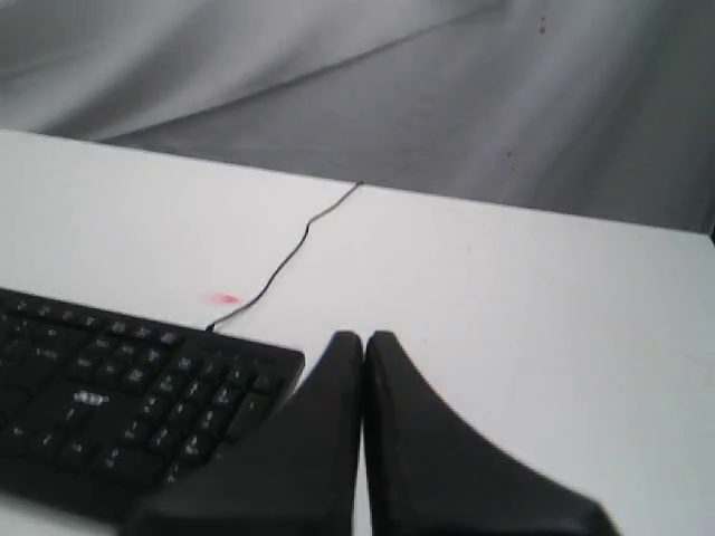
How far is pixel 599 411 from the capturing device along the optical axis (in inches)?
15.42

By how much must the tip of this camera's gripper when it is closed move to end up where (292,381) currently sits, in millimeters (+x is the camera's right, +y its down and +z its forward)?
(-44, 55, 238)

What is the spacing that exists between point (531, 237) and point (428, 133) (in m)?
0.65

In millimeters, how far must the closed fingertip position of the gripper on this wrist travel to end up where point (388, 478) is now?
56

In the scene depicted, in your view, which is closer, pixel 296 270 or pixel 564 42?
pixel 296 270

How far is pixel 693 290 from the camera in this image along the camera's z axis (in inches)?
21.46

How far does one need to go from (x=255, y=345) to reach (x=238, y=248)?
0.19 metres

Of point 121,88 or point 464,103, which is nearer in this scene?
point 464,103

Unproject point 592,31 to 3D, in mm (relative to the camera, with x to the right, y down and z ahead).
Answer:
(455, -413, 1073)

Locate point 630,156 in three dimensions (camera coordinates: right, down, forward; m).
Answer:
(0.575, -0.187, 1.166)

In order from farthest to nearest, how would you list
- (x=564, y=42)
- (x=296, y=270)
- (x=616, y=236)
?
(x=564, y=42), (x=616, y=236), (x=296, y=270)

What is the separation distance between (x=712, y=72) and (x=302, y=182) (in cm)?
86.6

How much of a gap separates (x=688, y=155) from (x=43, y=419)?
1220mm

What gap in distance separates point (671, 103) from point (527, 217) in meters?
0.65

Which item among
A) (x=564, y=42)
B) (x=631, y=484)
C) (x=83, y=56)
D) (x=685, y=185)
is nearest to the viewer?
(x=631, y=484)

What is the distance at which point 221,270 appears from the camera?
514 mm

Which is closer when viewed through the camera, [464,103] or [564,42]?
[564,42]

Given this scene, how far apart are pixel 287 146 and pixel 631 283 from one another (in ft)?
2.93

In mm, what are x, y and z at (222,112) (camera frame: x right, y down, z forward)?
(-308, -307, 1270)

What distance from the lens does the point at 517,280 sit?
538mm

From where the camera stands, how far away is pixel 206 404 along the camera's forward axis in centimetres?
32.7

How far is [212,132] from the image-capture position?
130.0 cm

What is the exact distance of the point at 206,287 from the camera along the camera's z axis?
48.7 centimetres

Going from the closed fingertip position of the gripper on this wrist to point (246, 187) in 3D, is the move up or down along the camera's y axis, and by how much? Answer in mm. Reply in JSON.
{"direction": "up", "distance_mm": 107}

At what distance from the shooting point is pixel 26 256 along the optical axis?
0.51 metres

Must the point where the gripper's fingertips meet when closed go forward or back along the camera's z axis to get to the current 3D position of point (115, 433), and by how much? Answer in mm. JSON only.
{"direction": "forward", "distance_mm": 186}

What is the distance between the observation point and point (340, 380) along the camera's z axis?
0.304 ft
